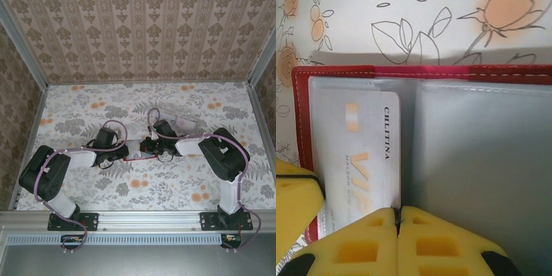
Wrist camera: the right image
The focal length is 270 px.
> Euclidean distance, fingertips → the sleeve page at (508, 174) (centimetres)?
about 4.2 centimeters
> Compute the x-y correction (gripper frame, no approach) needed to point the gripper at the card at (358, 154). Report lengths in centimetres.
1.5 centimeters left, 1.3 centimeters up
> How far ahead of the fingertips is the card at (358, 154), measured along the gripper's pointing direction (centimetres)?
about 2.3 centimeters
